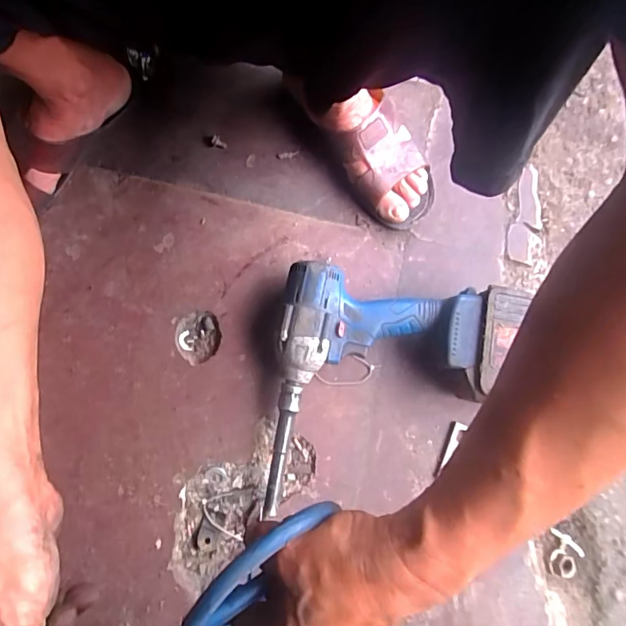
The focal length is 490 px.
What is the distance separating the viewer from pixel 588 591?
553 millimetres

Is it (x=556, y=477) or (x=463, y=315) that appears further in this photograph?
(x=463, y=315)

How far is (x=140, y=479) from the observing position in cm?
50.3

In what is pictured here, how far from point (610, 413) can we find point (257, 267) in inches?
15.82

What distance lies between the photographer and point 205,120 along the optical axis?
0.571 m

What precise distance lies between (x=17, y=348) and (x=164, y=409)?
9.82 inches

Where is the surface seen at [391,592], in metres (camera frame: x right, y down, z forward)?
(0.036, 0.129, 0.238)

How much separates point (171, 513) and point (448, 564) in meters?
0.357

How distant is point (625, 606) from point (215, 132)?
0.682 m

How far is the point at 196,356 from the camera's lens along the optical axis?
530mm

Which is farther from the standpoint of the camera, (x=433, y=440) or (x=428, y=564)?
(x=433, y=440)

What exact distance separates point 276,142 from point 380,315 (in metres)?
0.246

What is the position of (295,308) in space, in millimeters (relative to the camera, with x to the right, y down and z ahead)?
(-18, -5, 485)

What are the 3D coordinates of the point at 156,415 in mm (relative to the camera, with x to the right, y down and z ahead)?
(-168, 109, 515)

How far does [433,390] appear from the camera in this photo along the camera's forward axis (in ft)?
1.778

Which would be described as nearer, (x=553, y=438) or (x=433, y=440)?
(x=553, y=438)

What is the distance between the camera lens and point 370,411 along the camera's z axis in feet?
1.775

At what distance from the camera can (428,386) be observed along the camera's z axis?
544mm

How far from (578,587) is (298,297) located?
425mm

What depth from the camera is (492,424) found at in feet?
0.764

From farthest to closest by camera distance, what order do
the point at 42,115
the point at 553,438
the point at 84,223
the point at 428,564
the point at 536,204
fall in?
the point at 536,204
the point at 84,223
the point at 42,115
the point at 428,564
the point at 553,438

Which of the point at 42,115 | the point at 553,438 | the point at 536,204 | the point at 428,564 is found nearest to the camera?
the point at 553,438

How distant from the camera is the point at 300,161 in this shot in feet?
1.878
